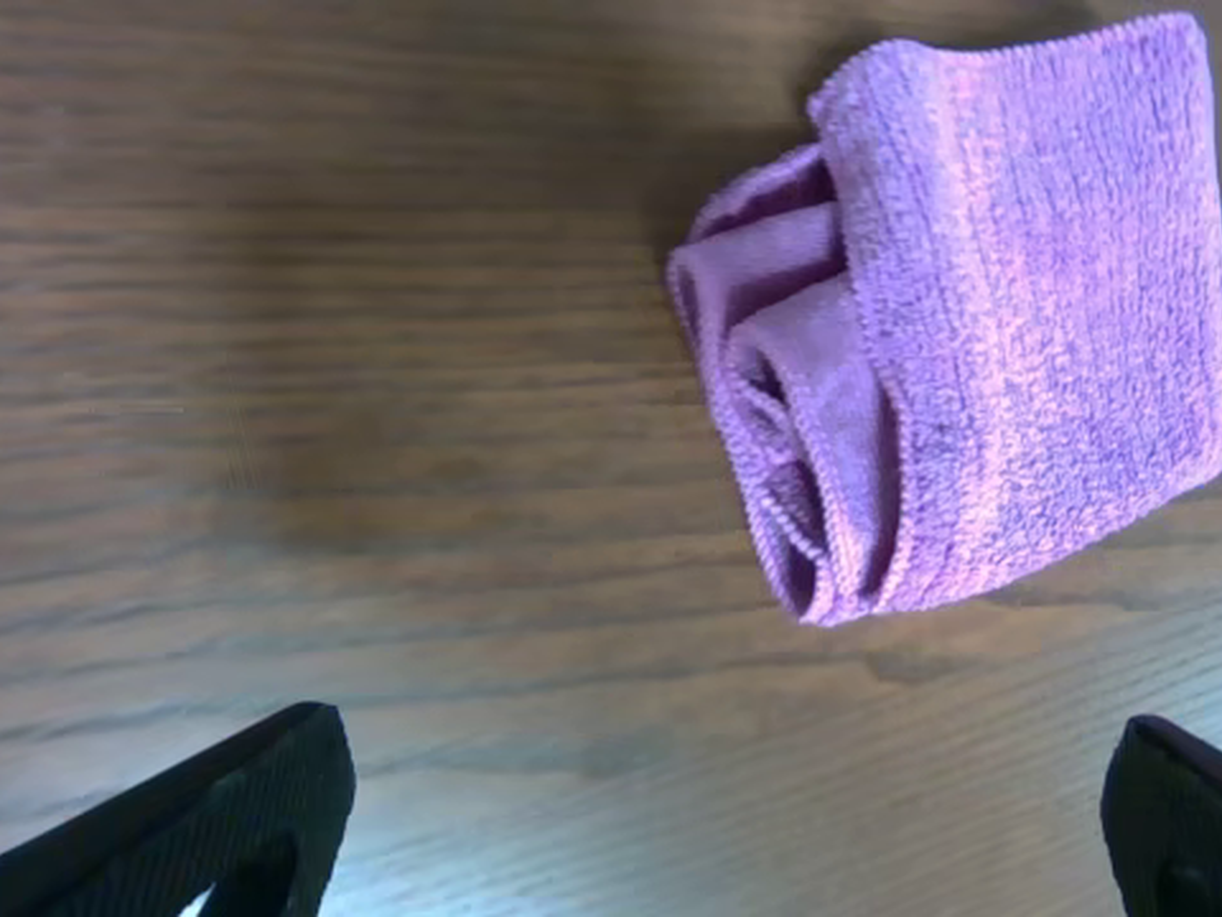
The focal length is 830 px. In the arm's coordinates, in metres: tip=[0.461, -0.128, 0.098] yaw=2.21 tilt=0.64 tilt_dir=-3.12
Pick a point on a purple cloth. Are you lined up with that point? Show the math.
Purple cloth: at (950, 289)
Spot straight below the gripper: (535, 626)
Gap right in the image ≈ 0.083 m
Gap up in the image ≈ 0.078 m
Image right, in the arm's axes = (cos(yaw), sin(yaw)) = (cos(2.21), sin(2.21)) = (-0.597, 0.803)
Image up, in the arm's axes = (-sin(yaw), cos(yaw)) = (-0.803, -0.597)
Move = gap right * image right + gap up * image up = 0.083 * (-0.597, 0.803) + 0.078 * (-0.803, -0.597) = (-0.112, 0.020) m
Target = tip + move = (0.461, -0.128) + (-0.112, 0.020) = (0.349, -0.108) m
Distance to move = sqrt((-0.112)^2 + 0.020^2) = 0.114 m
Lined up (within 0.02 m)? 0.114 >= 0.02, so no
